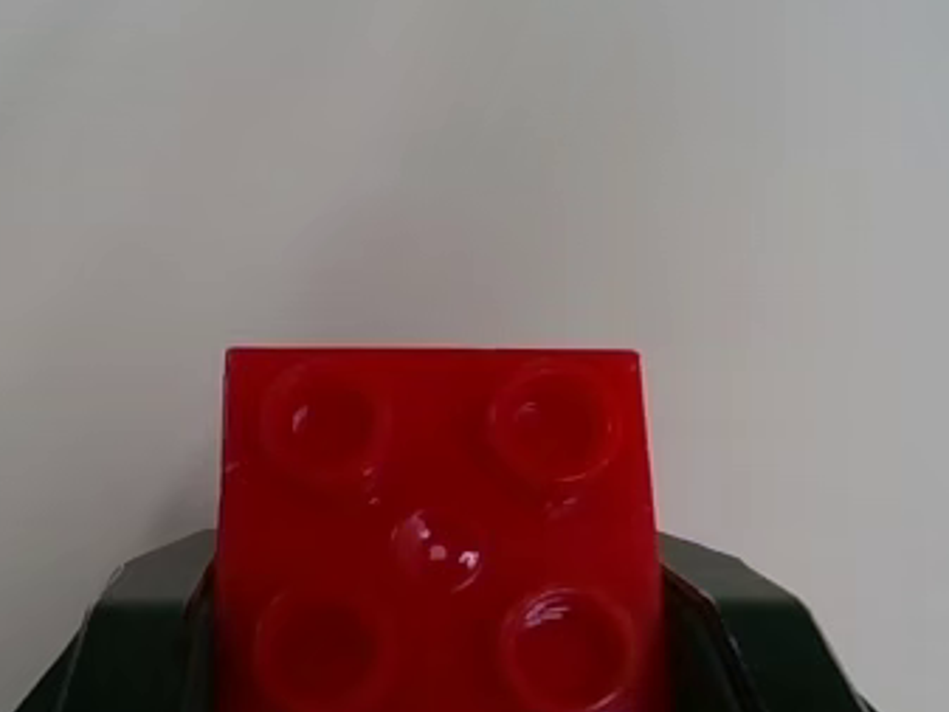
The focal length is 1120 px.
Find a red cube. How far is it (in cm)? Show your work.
Pixel: (437, 561)
Edge pixels: (215, 564), (657, 564)
Span in pixels = 657 - 215 = 442 px
Physical span: about 3.1 cm
Distance = focal length * physical span / span in pixels = 1120 * 3.1 / 442 = 7.9 cm
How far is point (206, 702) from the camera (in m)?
0.076
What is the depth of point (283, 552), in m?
0.079
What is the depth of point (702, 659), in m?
0.073
